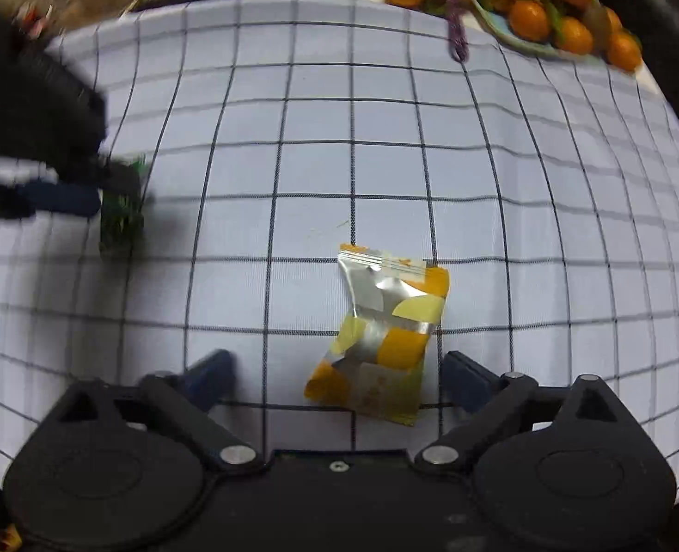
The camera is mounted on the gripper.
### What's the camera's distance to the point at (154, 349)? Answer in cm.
15.9cm.

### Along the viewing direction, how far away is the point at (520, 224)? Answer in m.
0.182m.

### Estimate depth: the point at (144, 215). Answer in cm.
17.9cm.

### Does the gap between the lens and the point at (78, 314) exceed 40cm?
No.

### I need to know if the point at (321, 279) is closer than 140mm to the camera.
No.

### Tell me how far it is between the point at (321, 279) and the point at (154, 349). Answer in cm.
9.6cm.

